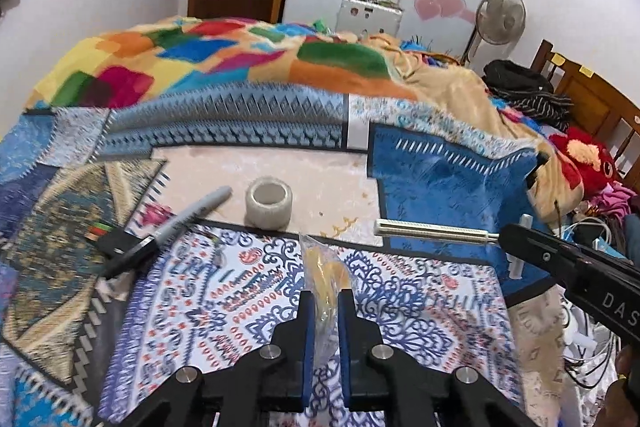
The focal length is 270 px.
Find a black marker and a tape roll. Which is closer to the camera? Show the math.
Black marker: at (167, 232), depth ≈ 17.7 cm
Tape roll: at (268, 202), depth ≈ 21.1 cm
Comparison: 17.7 < 21.1
Closer: black marker
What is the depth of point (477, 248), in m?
0.246
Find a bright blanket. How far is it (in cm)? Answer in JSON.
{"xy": [238, 59], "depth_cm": 38.9}
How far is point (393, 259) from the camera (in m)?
0.217
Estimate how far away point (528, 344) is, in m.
0.204
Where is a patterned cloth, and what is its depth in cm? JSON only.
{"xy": [238, 299], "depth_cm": 17.2}
